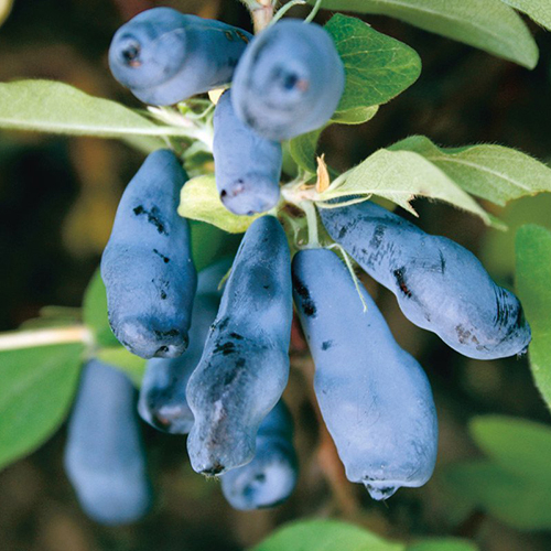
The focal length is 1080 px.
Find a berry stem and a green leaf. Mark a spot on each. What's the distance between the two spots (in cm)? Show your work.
Berry stem: at (311, 224), depth ≈ 11.7 cm
Green leaf: at (402, 182), depth ≈ 10.4 cm
Difference across the image ≈ 0.9 cm
Depth difference = 11.7 - 10.4 = 1.3 cm
Total distance = sqrt(difference across the image^2 + depth difference^2) = sqrt(0.9^2 + 1.3^2) = 1.6 cm
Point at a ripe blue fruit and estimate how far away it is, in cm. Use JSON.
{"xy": [242, 353], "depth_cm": 10.3}
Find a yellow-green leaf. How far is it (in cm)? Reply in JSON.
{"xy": [209, 206], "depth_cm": 12.0}
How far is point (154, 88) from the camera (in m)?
0.106
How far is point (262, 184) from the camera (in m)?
0.104
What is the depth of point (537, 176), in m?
0.113
